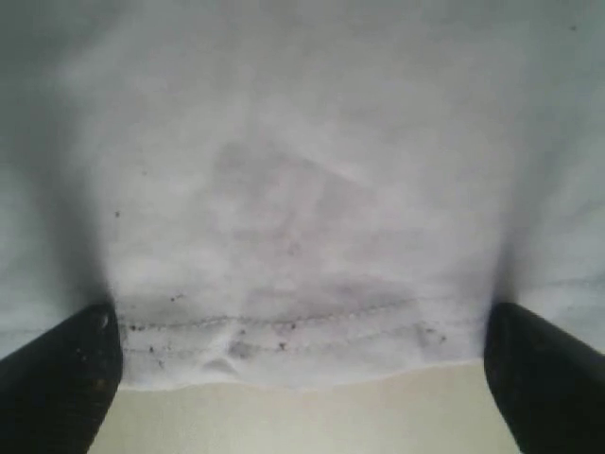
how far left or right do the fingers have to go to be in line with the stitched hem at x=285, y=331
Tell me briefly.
About 6 mm to the left.

